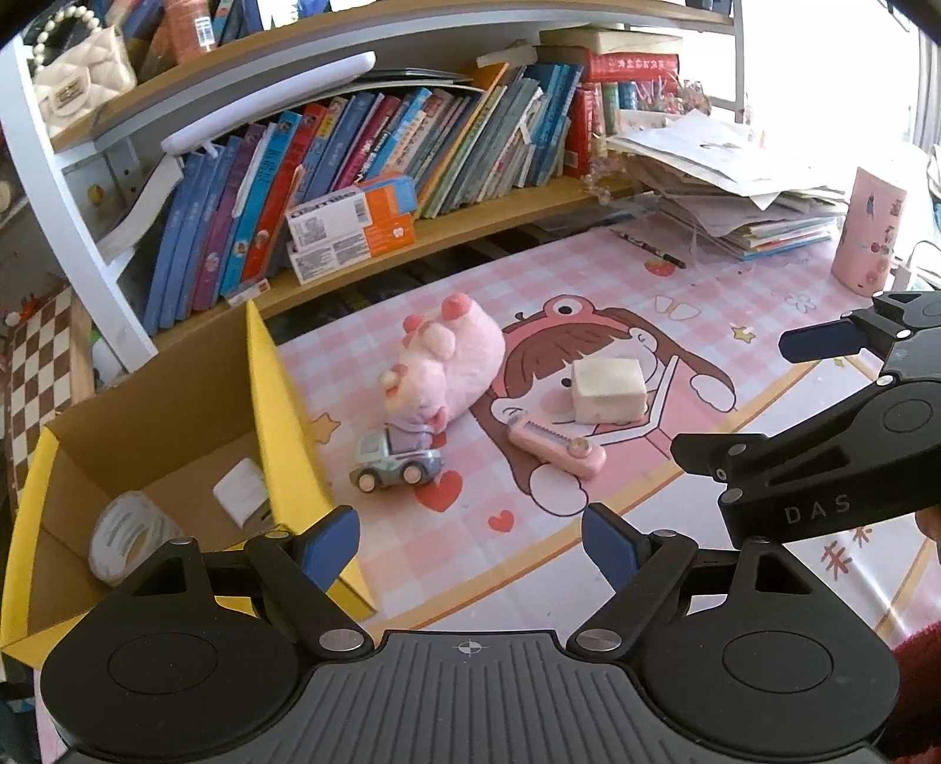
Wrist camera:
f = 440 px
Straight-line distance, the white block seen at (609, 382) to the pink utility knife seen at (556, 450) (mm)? 65 mm
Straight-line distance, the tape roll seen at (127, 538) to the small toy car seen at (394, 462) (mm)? 268 mm
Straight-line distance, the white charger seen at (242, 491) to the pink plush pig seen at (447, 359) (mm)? 180 mm
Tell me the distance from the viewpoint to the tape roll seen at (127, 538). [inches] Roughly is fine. That's 11 in.
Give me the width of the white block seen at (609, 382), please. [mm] Just about 56 mm.
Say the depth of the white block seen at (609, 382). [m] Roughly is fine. The camera is 0.31 m from the white block seen at (609, 382).
